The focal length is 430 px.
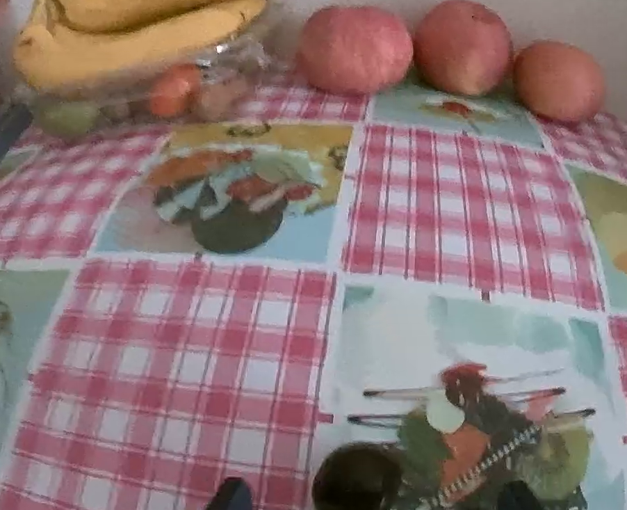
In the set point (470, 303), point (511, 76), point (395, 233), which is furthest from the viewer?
point (511, 76)

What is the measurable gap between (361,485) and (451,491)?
0.039m

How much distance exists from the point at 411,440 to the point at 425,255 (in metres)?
0.084

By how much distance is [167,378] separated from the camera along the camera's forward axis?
0.488 ft

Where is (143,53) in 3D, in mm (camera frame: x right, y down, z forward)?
(-107, -132, 233)

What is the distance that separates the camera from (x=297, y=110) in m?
0.280

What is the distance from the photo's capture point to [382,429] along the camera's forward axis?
0.133 meters

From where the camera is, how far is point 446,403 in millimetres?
139

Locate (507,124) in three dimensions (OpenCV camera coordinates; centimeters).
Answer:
(13.1, -10.0, 27.3)

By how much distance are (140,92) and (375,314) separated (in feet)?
0.728

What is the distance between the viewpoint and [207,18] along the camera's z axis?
0.804ft

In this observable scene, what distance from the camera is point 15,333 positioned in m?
0.167

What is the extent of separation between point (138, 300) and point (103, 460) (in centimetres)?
6.9

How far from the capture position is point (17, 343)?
0.163 m

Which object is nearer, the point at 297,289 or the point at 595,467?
the point at 595,467

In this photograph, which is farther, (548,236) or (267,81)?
(267,81)

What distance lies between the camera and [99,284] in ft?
0.594

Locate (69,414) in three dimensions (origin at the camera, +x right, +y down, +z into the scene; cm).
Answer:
(-9.8, 5.4, 14.0)

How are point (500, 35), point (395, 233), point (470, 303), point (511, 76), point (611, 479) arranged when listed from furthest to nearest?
point (511, 76) > point (500, 35) > point (395, 233) > point (470, 303) > point (611, 479)

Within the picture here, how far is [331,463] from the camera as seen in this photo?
0.352 ft

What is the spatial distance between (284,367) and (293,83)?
238 millimetres

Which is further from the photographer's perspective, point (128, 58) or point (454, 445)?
point (128, 58)

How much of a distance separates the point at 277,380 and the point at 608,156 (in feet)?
0.932
